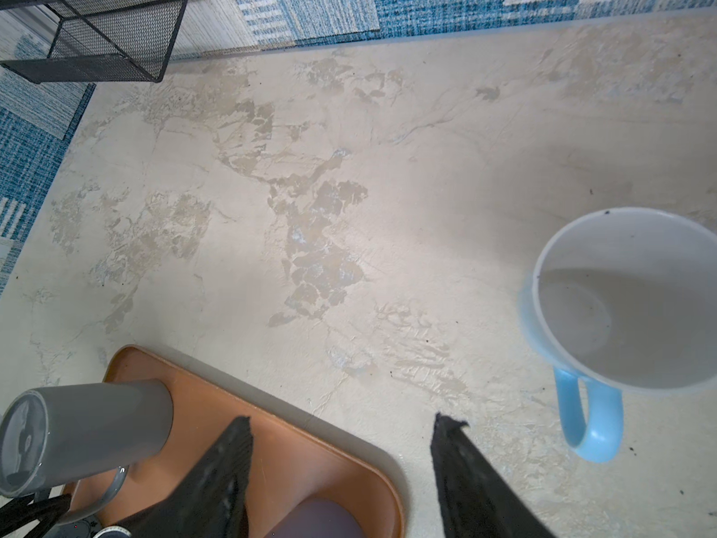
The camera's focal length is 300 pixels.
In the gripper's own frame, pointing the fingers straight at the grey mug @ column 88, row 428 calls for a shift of 8.6 in to the left and 5.9 in down.
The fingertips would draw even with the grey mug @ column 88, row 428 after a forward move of 4.6 in.
